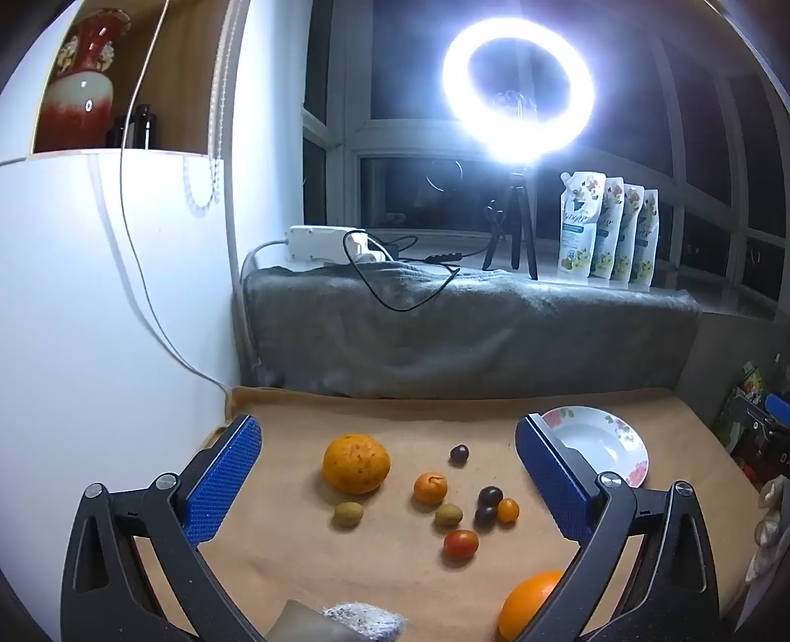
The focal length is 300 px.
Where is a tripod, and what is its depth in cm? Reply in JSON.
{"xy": [517, 216], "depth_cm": 46.2}
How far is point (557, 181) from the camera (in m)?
0.963
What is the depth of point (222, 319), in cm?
40.2
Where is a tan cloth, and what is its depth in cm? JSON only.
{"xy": [395, 583], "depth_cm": 19.9}
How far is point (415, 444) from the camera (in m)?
0.377
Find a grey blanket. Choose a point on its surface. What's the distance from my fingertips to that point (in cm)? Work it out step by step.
Where the fingertips would meet: at (388, 407), depth ~ 13.1 cm
Grey blanket: at (469, 326), depth ~ 40.0 cm
Ahead = object depth - fingertip depth = 40.0 - 13.1 = 26.9 cm
Right of the fingertips ~ 10.9 cm
Down from the fingertips ~ -3.7 cm
Distance = sqrt(ahead**2 + right**2 + down**2) = sqrt(26.9**2 + 10.9**2 + (-3.7)**2) = 29.3 cm
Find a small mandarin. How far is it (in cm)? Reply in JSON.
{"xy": [430, 488], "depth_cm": 28.3}
